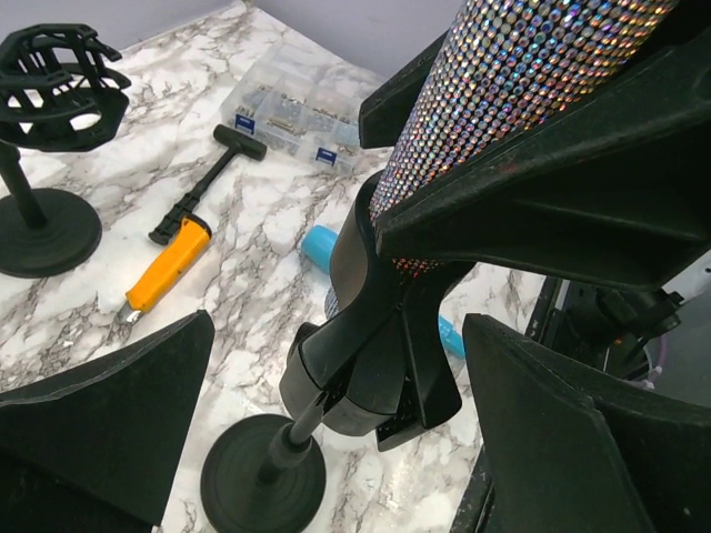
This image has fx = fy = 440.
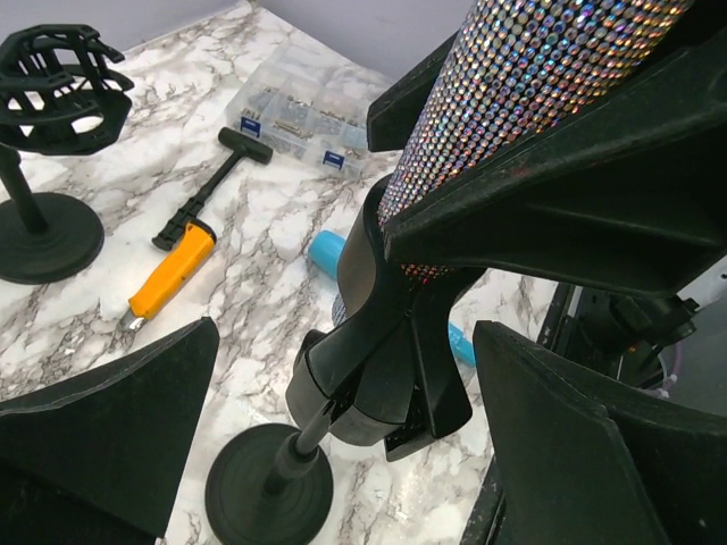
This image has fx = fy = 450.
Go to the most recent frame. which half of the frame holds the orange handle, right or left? left
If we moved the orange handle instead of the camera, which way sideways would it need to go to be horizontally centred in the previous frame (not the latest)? right
